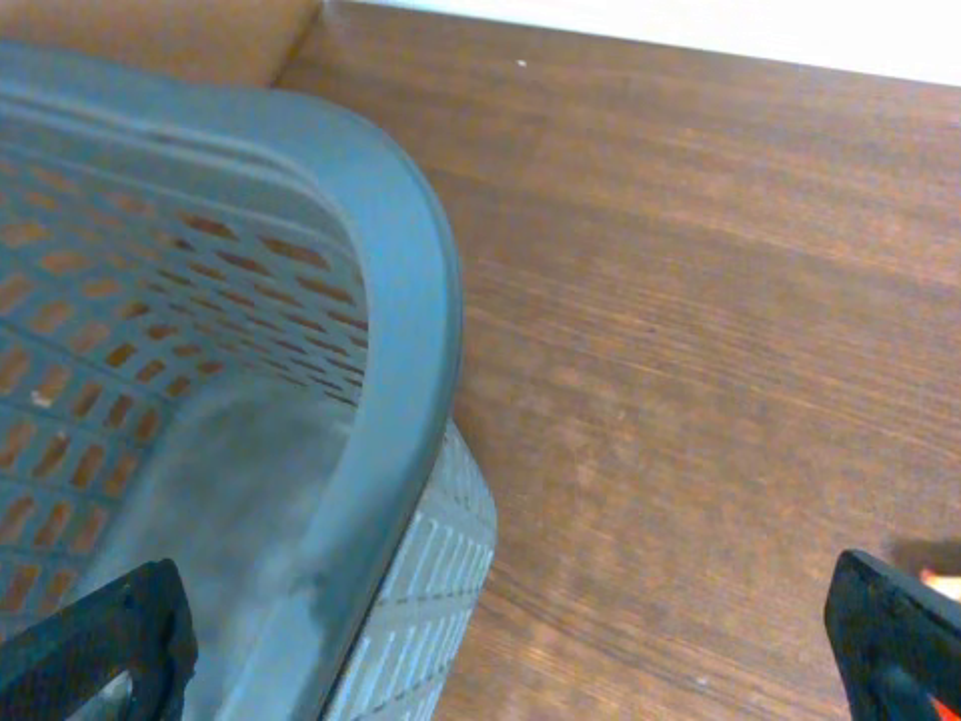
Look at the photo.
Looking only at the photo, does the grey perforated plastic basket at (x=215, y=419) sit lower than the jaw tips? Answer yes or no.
No
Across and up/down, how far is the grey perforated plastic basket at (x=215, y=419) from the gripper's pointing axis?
19.8 cm to the left, 15.1 cm down
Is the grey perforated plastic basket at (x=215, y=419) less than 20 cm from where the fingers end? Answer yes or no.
No
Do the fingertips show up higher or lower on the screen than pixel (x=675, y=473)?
Lower
